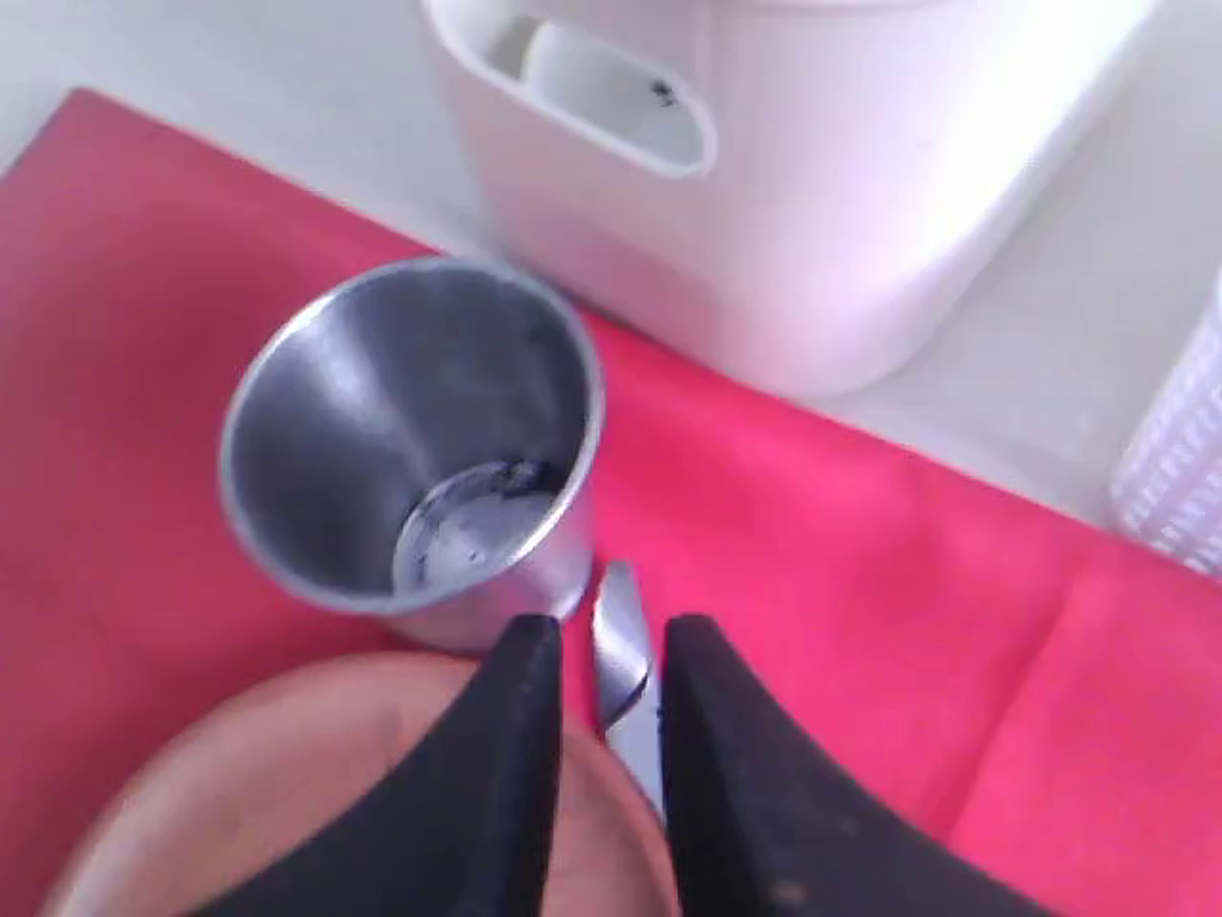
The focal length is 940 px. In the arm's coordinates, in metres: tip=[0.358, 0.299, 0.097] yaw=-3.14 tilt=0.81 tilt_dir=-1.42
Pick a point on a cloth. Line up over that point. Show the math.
Cloth: pixel (1007, 667)
Spot straight below the gripper: (677, 773)
Offset right in the picture ~ 0.078 m
Offset up in the picture ~ 0.024 m
Picture right, in the arm's axes = (cos(yaw), sin(yaw)) = (cos(-3.14), sin(-3.14)) = (-1.000, -0.002)
Picture up, in the arm's axes = (-sin(yaw), cos(yaw)) = (0.002, -1.000)
Move = offset right * picture right + offset up * picture up = 0.078 * (-1.000, -0.002) + 0.024 * (0.002, -1.000) = (-0.078, -0.024) m
Target = tip + move = (0.358, 0.299) + (-0.078, -0.024) = (0.280, 0.275) m
Length of the move = sqrt((-0.078)**2 + (-0.024)**2) = 0.082 m
Already lined up (within 0.02 m)? 0.082 >= 0.02, so no
